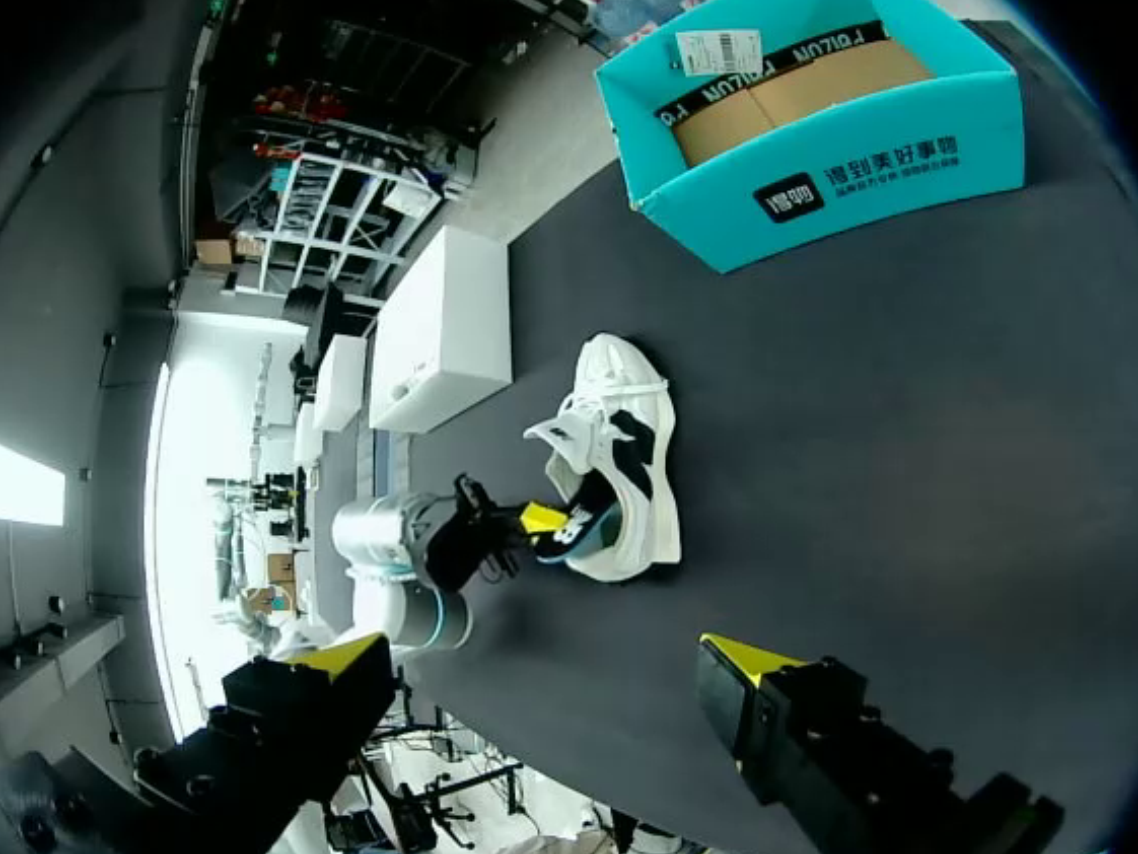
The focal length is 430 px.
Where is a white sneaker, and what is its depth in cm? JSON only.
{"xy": [611, 429], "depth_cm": 43.5}
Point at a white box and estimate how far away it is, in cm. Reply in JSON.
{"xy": [441, 358], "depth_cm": 62.2}
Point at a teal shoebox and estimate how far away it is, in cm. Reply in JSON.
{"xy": [706, 209], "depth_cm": 30.2}
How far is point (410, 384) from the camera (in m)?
0.88
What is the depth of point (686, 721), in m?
0.42
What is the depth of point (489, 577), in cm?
74.6
